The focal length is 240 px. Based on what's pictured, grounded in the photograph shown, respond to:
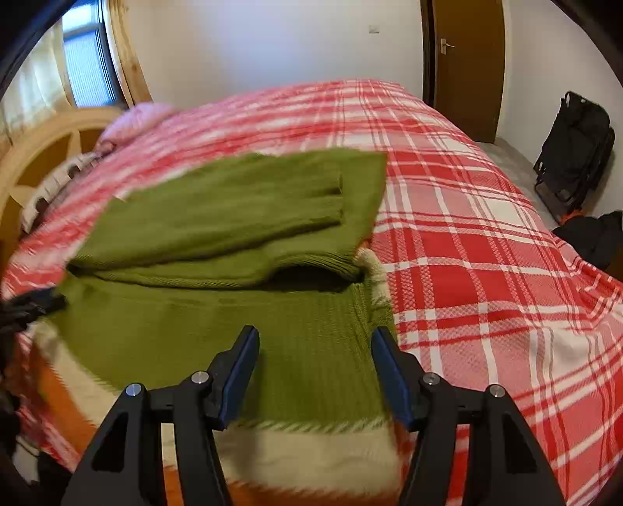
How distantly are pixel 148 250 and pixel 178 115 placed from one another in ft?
4.93

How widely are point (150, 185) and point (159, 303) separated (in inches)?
13.03

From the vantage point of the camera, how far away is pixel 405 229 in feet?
0.61

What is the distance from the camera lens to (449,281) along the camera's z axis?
146 millimetres

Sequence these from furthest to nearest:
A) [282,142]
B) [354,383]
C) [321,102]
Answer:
1. [321,102]
2. [282,142]
3. [354,383]

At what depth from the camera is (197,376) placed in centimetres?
7.3

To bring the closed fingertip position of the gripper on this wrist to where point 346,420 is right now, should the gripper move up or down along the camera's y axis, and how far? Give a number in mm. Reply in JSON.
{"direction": "down", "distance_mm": 37}

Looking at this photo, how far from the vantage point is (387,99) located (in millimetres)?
526

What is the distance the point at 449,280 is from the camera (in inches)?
5.78

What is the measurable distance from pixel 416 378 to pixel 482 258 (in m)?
0.14

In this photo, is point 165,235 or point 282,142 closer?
point 165,235

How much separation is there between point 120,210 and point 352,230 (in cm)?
35.3

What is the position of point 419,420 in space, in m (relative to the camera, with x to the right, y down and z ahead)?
(0.033, 0.048, 0.059)

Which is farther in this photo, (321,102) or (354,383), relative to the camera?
(321,102)

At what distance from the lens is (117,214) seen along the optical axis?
10.54 inches

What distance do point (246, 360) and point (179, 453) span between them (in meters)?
0.06

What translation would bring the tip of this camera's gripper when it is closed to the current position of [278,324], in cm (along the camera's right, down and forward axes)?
(-2.2, -0.3, 1.0)

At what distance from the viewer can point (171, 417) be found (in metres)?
0.06

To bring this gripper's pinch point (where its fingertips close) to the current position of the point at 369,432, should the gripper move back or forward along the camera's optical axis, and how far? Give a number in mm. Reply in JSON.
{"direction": "back", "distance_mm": 35}

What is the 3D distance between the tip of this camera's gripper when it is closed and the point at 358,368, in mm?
30

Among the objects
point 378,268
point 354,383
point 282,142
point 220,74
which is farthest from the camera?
point 220,74

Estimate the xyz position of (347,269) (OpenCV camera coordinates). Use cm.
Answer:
(2.1, 0.1, 14.7)

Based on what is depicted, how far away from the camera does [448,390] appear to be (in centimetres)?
6.4

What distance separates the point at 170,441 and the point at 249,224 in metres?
0.17

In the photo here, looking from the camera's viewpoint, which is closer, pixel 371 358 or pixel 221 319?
pixel 371 358

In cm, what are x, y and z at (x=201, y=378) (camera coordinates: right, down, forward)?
(-4.0, 3.9, 7.3)

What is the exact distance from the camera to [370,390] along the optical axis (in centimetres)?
10.7
